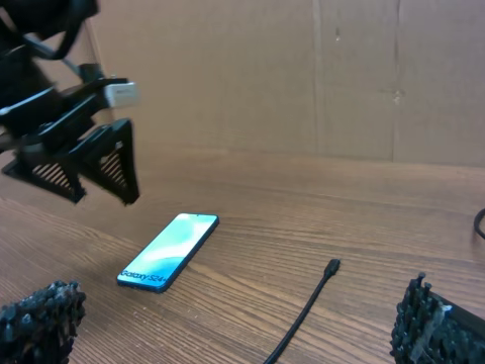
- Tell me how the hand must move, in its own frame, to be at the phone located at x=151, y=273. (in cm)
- Left by 11.6 cm, down by 20.0 cm, forward by 24.6 cm
